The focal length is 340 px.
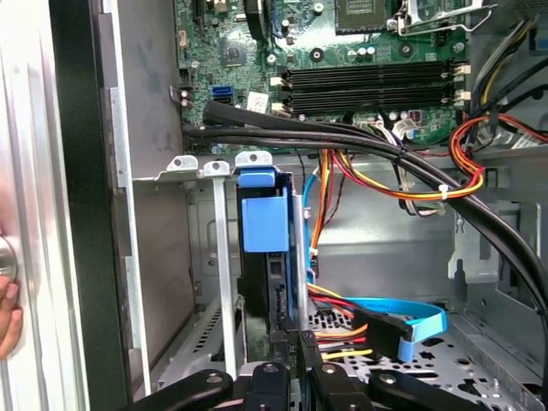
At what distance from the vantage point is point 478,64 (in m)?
0.288

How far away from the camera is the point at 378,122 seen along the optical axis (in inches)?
10.67

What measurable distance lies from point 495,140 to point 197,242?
0.875 ft

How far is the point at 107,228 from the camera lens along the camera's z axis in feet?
0.487

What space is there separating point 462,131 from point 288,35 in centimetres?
16.2

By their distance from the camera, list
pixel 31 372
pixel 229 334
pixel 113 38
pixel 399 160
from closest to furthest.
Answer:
pixel 113 38, pixel 229 334, pixel 399 160, pixel 31 372

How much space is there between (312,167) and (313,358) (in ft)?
0.665

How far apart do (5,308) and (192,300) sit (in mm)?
190

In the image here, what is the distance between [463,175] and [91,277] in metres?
0.280

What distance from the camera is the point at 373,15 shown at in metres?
0.281

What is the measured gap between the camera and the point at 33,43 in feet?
1.040

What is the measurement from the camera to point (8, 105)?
12.79 inches

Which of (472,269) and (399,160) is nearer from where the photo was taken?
(399,160)

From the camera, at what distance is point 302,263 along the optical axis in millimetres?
173

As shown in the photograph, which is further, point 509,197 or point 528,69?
point 528,69

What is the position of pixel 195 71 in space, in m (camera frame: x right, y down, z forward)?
(-0.068, -0.120, 0.293)

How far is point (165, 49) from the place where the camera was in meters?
0.273

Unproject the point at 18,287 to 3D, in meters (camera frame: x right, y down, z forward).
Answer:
(-0.260, 0.079, 0.340)

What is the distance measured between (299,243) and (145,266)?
10.6cm

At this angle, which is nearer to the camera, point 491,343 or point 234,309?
point 234,309

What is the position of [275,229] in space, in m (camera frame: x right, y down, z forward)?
(0.001, 0.010, 0.161)

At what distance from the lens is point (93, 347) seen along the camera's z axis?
15.3 centimetres

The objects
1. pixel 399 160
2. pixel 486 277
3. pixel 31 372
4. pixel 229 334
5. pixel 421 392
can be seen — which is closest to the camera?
pixel 421 392
